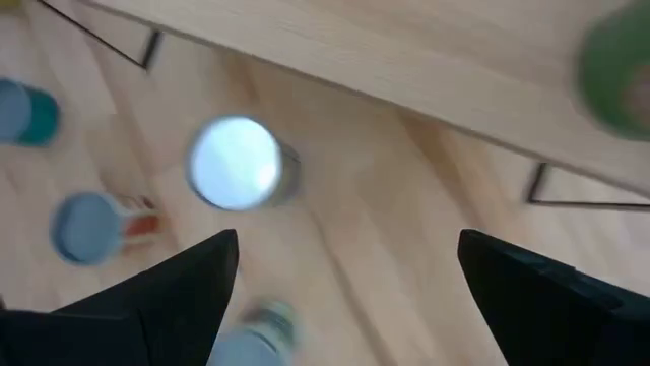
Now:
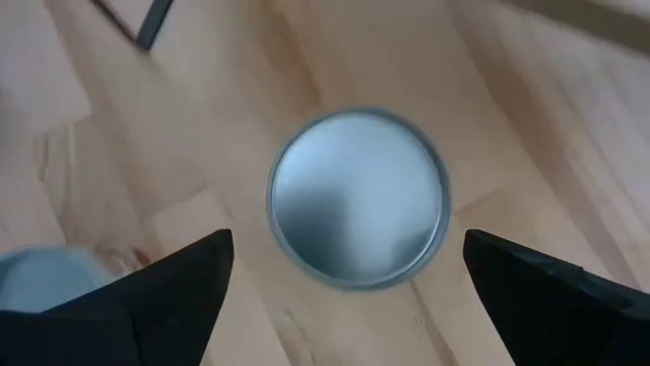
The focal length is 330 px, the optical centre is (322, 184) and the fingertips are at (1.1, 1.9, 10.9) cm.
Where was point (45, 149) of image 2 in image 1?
[89, 133]
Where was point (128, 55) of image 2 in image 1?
[136, 74]
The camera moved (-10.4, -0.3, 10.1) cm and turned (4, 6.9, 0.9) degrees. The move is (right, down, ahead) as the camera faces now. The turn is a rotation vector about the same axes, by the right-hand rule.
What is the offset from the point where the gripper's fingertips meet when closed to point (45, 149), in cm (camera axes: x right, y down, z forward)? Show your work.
Match in image 1: (89, 133)
Lens distortion: small, but the parallax is too slight for a reliable depth
Depth ≈ 21.1 cm
Right of the camera ≈ -18.0 cm
Down from the camera ≈ -2.3 cm
Offset = (right, down, depth) - fingertips = (-18.0, -2.3, 21.1) - (1.1, 1.9, 10.9) = (-19.1, -4.2, 10.2) cm
Would the fingertips close on that exact spot? no
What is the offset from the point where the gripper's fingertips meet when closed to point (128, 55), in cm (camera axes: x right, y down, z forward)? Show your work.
Match in image 1: (136, 74)
Lens distortion: small
Corrected for the turn = (136, 74) rotated by (-4, -6.9, -0.9) degrees = (83, 95)
Parallax in x = 83 - 128 = -45 px
Pixels from centre = 83 - 322 = -239 px
Depth = (focal length * move right - pixels from centre * move ahead) / parallax = (330 * (-10.4) - (-239) * 10.1) / (-45) = (-3432 - (-2413.9)) / (-45) = -1018.1 / (-45) = 22.6 cm
Right of the camera ≈ -13.4 cm
Down from the camera ≈ -9.0 cm
Offset = (right, down, depth) - fingertips = (-13.4, -9.0, 22.6) - (1.1, 1.9, 10.9) = (-14.5, -10.9, 11.7) cm
Would the fingertips close on that exact spot? no
